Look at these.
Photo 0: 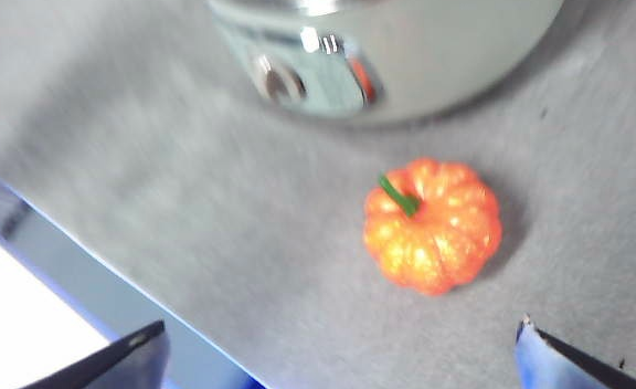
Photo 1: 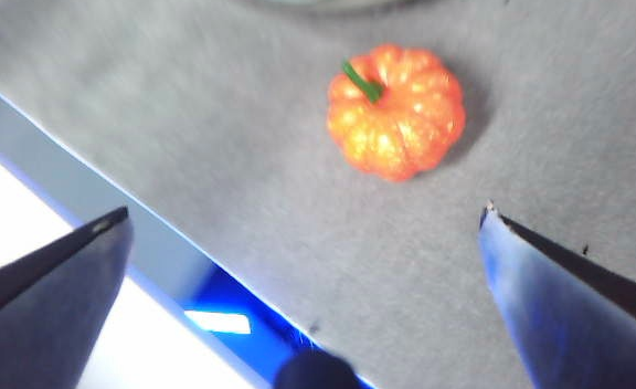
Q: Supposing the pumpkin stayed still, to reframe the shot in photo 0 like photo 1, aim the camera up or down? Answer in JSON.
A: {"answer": "down"}
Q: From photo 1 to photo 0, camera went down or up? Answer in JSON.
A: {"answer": "up"}
